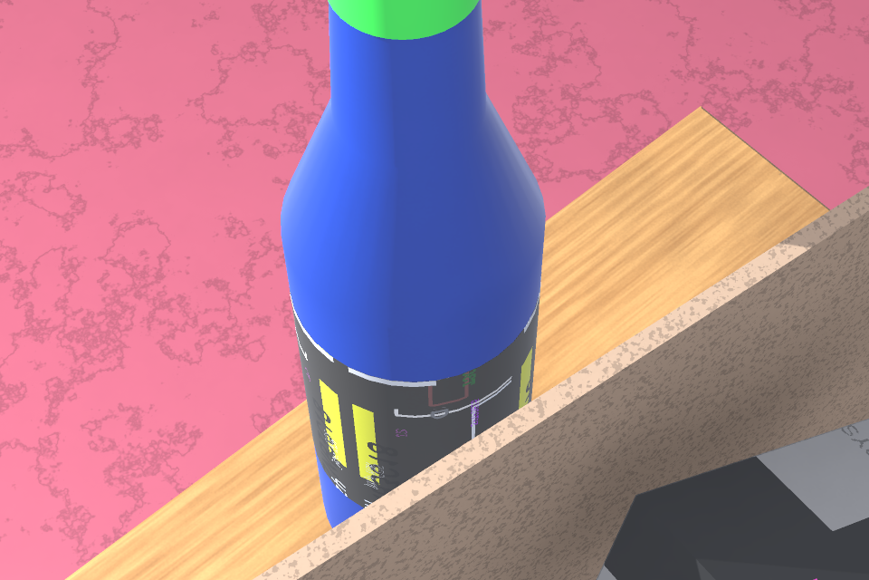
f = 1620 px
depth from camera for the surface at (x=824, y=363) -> 384 mm
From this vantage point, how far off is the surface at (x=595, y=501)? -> 354 mm
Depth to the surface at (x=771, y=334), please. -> 345 mm
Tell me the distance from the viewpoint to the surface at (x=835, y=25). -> 1835 mm
